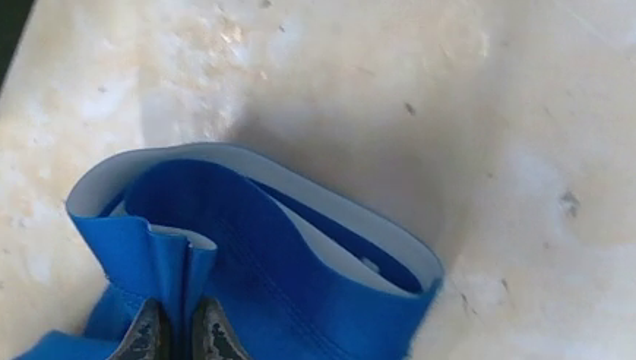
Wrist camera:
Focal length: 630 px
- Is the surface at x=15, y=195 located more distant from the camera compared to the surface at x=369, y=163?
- yes
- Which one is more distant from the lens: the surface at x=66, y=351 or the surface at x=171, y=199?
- Probably the surface at x=66, y=351.
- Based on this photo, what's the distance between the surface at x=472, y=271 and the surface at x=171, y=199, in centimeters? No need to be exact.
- That's roughly 8 cm.
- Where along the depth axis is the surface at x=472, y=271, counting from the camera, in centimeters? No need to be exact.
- Somewhere near 18 cm.
